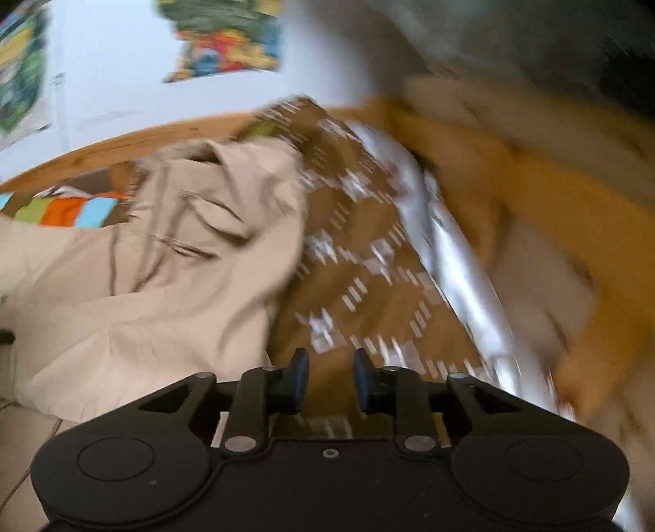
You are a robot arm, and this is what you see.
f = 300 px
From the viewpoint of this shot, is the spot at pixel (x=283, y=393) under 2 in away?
no

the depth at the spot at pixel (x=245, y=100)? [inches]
It's about 19.6 in away.

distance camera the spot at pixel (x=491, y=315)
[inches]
Estimated at 8.4 in.

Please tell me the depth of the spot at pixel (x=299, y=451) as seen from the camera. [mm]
The depth is 54 mm.

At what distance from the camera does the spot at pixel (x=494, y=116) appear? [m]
Close to 0.242 m.

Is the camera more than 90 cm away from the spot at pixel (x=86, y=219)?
no

